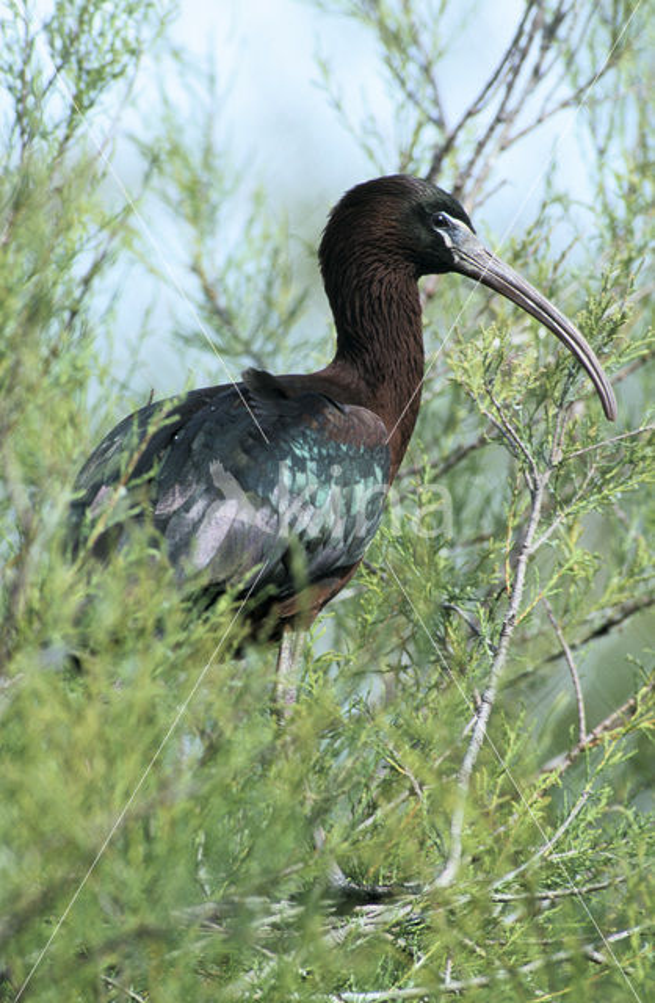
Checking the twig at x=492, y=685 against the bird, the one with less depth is the twig.
